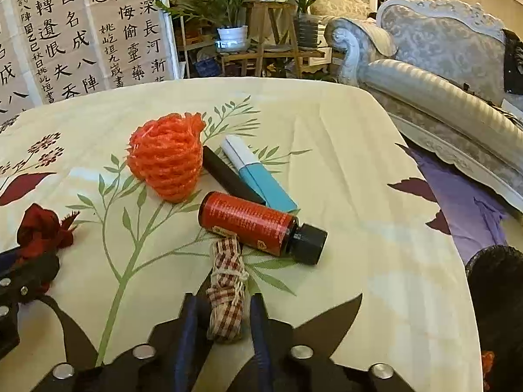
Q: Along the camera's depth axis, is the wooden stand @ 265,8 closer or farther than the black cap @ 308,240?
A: farther
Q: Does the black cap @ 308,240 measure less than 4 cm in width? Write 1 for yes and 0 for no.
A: 1
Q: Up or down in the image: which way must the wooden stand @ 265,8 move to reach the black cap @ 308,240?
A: down
